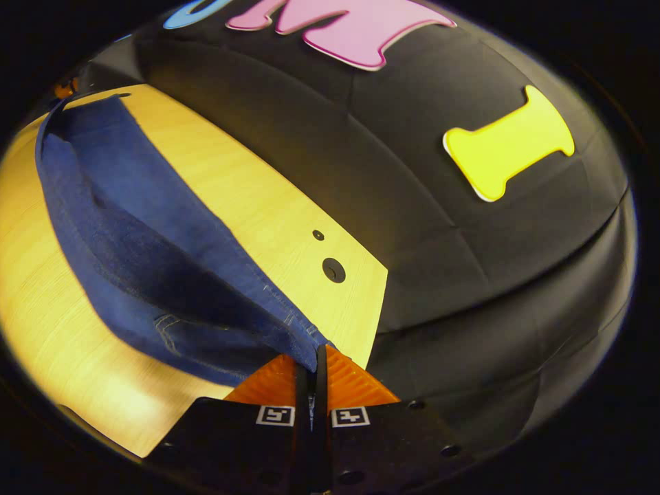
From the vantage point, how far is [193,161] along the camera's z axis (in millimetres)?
329

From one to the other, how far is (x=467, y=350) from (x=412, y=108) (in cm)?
60.1

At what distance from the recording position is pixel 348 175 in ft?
1.357

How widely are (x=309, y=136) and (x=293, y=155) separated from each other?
6.8 cm

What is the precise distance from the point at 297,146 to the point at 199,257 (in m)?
0.319

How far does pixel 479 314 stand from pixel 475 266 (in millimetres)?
154

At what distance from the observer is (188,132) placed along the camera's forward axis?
36.5cm

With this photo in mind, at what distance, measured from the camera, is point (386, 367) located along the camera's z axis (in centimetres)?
55.0

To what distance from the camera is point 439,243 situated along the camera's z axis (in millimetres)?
435

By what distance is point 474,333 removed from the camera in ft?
1.403

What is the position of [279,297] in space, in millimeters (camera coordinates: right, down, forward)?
(-67, 76, 282)

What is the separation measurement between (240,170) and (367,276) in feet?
1.236

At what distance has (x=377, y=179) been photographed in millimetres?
396

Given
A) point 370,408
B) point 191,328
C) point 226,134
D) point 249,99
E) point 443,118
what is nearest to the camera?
point 370,408

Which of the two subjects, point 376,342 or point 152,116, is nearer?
point 152,116

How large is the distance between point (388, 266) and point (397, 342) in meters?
0.276

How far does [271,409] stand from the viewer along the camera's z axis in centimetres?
5.8

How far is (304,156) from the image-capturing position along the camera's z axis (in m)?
0.418

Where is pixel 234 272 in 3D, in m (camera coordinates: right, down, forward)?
(-0.119, 0.036, 0.254)

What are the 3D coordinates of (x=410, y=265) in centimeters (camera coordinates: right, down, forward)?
(19.6, 4.7, 51.0)

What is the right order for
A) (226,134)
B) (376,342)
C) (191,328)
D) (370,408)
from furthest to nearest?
1. (376,342)
2. (226,134)
3. (191,328)
4. (370,408)

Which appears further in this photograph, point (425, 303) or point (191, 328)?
point (425, 303)

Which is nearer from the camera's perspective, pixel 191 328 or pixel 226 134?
pixel 191 328
